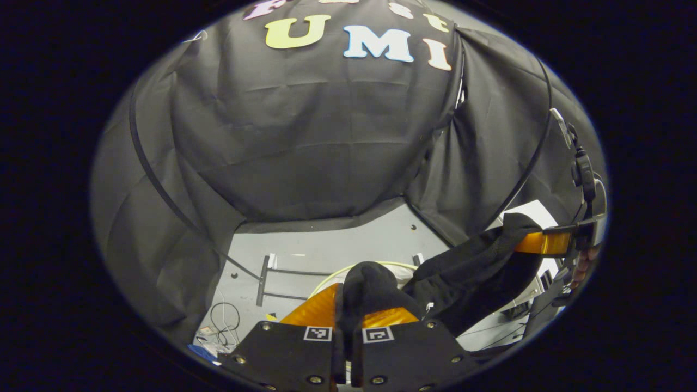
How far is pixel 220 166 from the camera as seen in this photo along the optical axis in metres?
0.722

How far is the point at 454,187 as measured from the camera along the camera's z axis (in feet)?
3.505

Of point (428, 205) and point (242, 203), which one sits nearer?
point (242, 203)

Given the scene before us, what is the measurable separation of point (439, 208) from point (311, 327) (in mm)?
1352

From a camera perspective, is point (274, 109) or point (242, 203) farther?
point (242, 203)

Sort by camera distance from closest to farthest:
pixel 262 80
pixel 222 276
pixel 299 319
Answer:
pixel 299 319 < pixel 262 80 < pixel 222 276

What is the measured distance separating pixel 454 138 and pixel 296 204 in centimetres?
118.9

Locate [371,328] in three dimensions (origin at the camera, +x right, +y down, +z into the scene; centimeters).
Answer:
(1.3, 8.1, 7.0)

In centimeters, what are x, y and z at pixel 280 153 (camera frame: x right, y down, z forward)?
(-33.0, -25.3, 78.6)

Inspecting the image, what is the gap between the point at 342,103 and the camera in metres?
0.689

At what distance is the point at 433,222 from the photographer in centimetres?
119.8

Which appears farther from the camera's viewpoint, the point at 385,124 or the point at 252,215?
the point at 252,215

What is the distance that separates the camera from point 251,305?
0.696 meters

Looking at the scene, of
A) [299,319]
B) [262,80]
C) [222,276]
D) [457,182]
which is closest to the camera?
[299,319]

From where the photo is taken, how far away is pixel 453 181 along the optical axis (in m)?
1.071

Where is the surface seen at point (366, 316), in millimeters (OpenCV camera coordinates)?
(12, 83, 84)

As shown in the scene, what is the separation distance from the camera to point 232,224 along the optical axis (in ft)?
3.381

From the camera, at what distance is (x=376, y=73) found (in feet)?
1.979

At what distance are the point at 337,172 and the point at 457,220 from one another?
918 mm

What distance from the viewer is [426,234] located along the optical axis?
1.178 metres

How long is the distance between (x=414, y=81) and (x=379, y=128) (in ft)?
1.215

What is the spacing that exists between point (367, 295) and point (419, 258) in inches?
41.30

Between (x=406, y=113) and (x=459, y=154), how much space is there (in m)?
0.539
